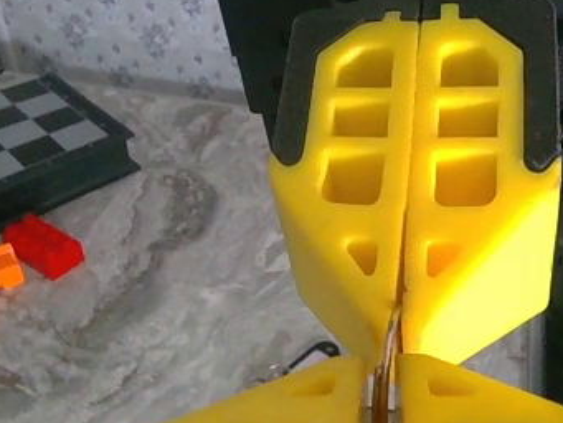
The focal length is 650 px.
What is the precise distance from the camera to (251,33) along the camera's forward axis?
15.6cm

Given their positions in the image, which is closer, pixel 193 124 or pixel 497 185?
pixel 497 185

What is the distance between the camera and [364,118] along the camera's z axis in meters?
0.117

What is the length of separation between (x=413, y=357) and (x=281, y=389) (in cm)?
1.8

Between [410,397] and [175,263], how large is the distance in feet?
1.622

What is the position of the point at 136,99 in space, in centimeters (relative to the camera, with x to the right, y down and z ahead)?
(-16.9, -13.2, 78.0)

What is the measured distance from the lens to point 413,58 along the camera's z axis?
4.64 inches

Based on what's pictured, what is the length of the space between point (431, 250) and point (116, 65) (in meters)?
0.847

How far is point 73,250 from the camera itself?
21.92 inches

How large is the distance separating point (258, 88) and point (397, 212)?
0.076 meters

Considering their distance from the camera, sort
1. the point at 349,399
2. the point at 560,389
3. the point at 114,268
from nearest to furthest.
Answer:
the point at 349,399 → the point at 560,389 → the point at 114,268

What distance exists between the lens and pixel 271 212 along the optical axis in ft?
1.988

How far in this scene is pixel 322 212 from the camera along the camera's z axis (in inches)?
4.26

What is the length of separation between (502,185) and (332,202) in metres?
0.030

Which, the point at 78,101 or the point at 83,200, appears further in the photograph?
the point at 78,101

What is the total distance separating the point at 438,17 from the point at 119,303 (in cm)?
44.8

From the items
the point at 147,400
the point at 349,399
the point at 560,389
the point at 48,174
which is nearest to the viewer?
the point at 349,399

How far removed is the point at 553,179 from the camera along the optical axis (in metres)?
0.101

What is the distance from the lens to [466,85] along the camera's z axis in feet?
0.396

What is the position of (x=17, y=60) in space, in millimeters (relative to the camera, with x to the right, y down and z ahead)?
(-363, -211, 933)

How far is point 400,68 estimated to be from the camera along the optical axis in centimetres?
11.7

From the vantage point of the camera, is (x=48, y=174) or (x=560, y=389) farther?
(x=48, y=174)

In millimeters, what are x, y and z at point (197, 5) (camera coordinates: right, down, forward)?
(-102, -251, 790)
